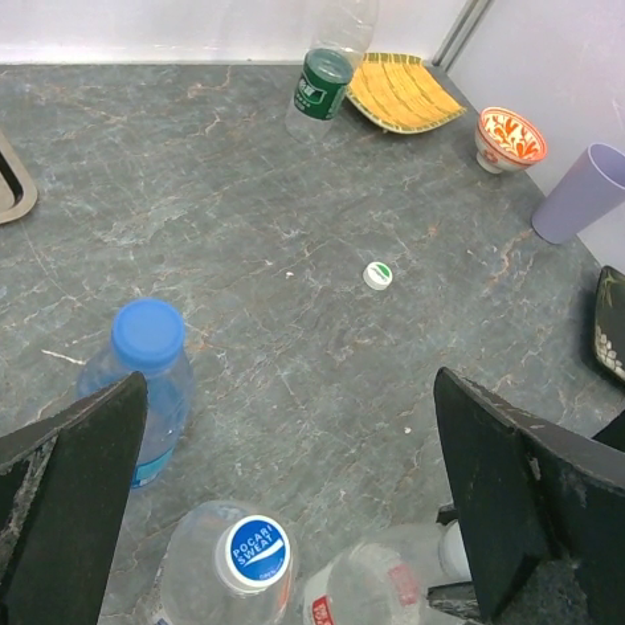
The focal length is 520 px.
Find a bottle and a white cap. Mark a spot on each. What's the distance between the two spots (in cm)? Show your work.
Bottle: pixel (346, 20), depth: about 55.3 cm
White cap: pixel (254, 550), depth: about 22.1 cm
Gap across the image: about 42.6 cm
Depth gap = 55.3 - 22.1 = 33.2 cm
Total distance = sqrt(gap across the image^2 + depth gap^2) = sqrt(42.6^2 + 33.2^2) = 54.0 cm
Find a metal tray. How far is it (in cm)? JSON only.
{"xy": [1, 192], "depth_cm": 49.5}
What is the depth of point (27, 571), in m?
0.083
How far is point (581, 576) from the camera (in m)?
0.074
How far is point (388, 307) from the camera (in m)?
0.586
